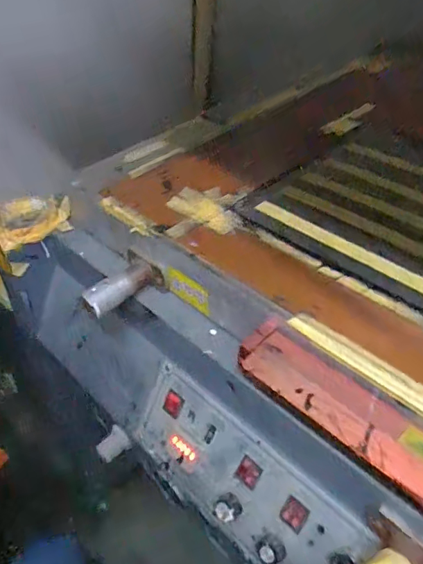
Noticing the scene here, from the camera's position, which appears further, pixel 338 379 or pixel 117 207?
pixel 117 207

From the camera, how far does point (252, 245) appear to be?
51.7cm

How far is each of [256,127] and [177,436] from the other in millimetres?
452

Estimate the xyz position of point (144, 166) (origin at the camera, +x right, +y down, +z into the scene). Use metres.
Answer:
(-0.094, -0.161, 0.660)

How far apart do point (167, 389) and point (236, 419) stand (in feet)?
0.340

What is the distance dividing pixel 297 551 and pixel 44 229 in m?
0.488

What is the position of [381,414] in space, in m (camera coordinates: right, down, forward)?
(0.134, 0.104, 0.389)

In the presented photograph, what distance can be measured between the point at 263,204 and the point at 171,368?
8.84 inches

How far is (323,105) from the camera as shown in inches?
28.51

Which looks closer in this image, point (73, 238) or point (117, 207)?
point (117, 207)

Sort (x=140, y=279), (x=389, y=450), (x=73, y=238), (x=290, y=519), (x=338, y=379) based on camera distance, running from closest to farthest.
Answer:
(x=389, y=450)
(x=338, y=379)
(x=290, y=519)
(x=140, y=279)
(x=73, y=238)

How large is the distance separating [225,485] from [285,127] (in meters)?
0.504

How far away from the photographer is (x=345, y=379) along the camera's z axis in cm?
41.3

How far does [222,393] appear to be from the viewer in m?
0.533

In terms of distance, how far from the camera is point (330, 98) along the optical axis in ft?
2.363

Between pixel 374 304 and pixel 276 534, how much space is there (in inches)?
10.10

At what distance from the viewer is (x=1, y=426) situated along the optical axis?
147.7cm

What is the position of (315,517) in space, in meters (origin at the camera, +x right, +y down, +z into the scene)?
(0.102, 0.230, 0.484)

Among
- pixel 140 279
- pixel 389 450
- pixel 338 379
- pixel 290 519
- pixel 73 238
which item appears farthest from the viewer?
pixel 73 238

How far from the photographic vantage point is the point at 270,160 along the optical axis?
76.5cm

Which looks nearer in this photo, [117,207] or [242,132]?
[117,207]

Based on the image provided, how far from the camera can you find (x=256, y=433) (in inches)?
20.20

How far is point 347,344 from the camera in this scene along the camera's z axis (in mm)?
425
